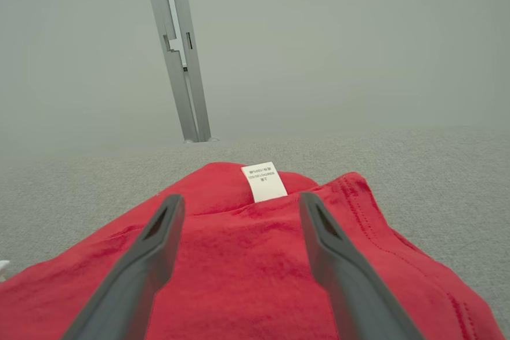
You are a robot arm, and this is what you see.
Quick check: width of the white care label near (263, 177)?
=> Somewhere near 1.0 in.
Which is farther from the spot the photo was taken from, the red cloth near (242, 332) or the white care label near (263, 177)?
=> That would be the white care label.
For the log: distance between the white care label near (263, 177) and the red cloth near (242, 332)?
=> Straight line: 4.4 in.
